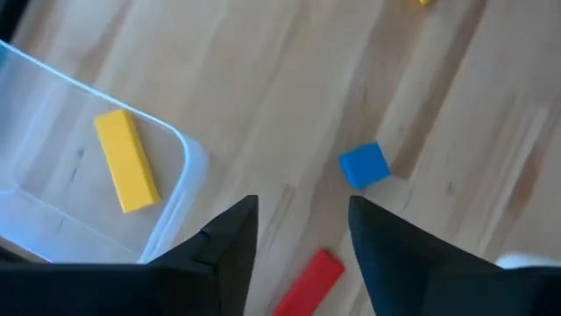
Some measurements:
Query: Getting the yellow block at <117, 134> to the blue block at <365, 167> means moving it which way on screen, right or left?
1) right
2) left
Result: 1)
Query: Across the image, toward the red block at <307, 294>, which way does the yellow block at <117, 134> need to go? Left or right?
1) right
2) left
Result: 1)
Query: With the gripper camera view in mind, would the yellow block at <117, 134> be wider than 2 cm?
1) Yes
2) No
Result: 1)
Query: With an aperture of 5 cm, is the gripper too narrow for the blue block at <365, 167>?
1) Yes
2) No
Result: 2)
